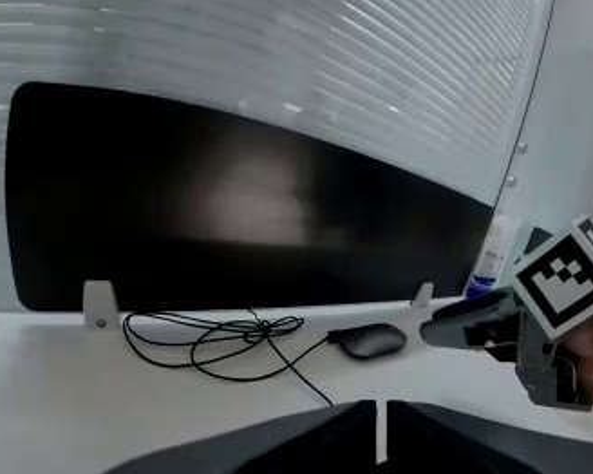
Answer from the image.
**Does the gap between the lens and point (364, 91) exceed 0.2 meters?**
Yep.

**Distance, point (268, 87) to the mouse at (371, 342)? [meters] Leave out the unit.**
0.364

**Pick the nearer of point (461, 189) and the mouse at (371, 342).**
mouse at (371, 342)

